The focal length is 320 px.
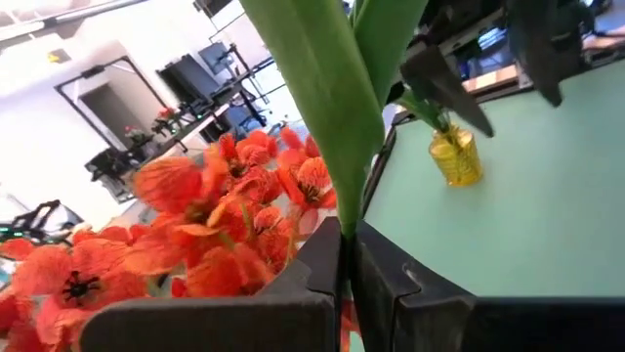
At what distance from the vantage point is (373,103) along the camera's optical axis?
8.1 cm

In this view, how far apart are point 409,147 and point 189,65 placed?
3661 mm

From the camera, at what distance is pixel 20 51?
10.288 feet

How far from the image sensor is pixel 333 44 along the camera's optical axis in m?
0.074

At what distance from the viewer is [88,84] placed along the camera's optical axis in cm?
346.9

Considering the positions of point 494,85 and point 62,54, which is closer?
point 494,85

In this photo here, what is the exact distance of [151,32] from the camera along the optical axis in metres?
3.927

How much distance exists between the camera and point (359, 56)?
0.257ft

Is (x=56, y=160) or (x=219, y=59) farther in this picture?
(x=219, y=59)

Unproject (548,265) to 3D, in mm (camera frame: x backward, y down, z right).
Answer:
(-360, 99, 267)

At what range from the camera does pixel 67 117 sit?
332.4 centimetres

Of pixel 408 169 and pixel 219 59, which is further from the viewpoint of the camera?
pixel 219 59

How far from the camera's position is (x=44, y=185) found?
318.4cm

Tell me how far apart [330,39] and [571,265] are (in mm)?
410

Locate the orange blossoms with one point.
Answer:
(204,215)

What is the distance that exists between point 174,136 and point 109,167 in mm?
716

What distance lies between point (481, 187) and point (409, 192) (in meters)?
0.129

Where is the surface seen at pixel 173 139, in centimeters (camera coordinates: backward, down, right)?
(-330.7, -41.5, -149.4)

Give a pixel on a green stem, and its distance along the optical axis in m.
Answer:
(327, 108), 0.080 m
